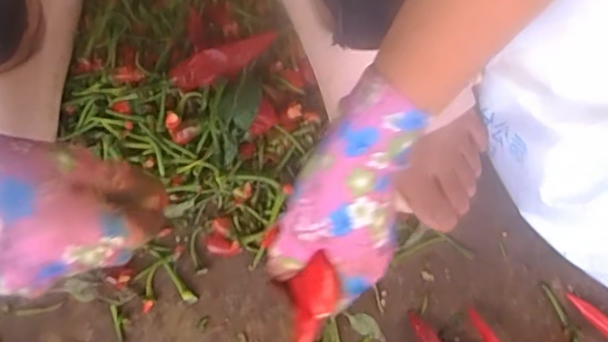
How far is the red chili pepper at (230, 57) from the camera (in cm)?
47.2
